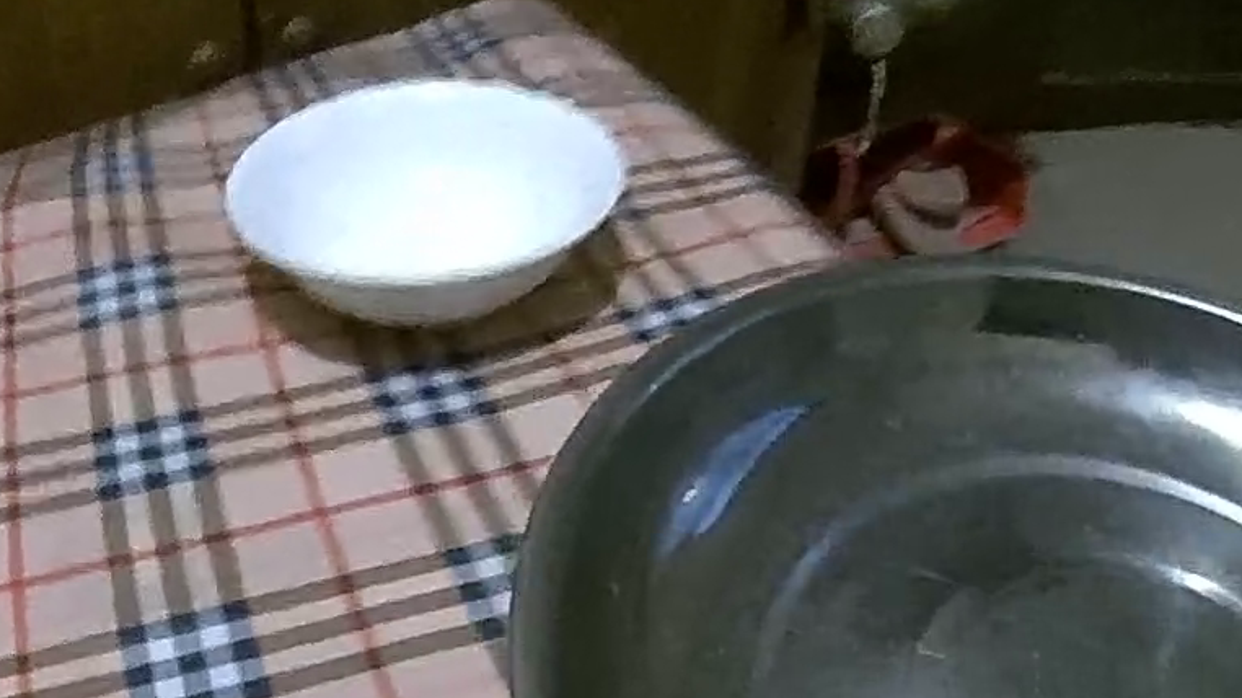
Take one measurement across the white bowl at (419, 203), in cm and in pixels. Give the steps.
Physical size ≈ 14.7 cm
Edges: (234, 222), (623, 183)
Size in the image = √((623 - 234)² + (222 - 183)²) = 391 px
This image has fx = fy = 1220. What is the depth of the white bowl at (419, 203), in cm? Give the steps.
Depth = focal length × physical size / size in the image = 1220 × 14.7 / 391 = 45.9 cm
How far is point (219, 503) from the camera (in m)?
0.376
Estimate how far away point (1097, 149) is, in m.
1.688
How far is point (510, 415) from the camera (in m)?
0.419
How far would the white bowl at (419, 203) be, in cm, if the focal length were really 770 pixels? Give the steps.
Depth = focal length × physical size / size in the image = 770 × 14.7 / 391 = 28.9 cm
